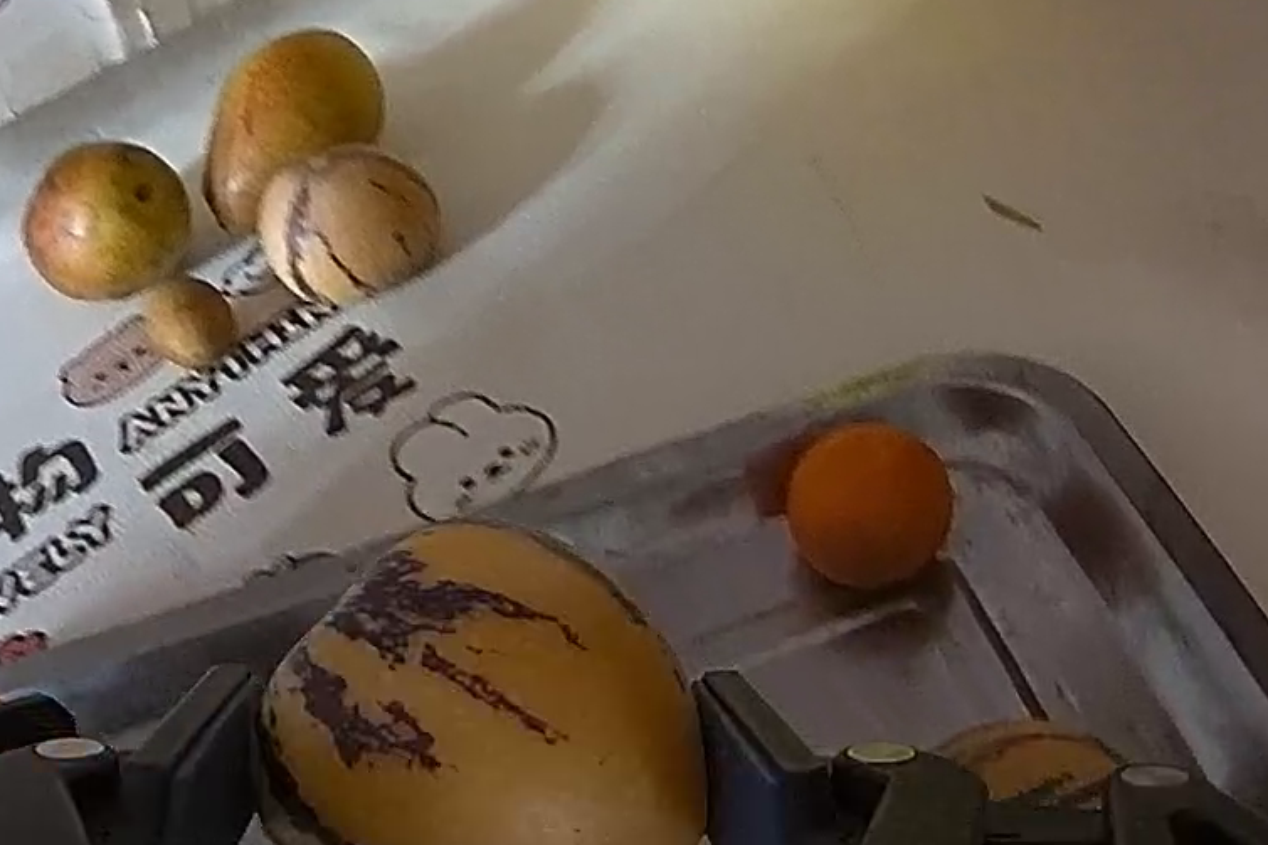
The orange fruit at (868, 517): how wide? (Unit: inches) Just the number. 1.3
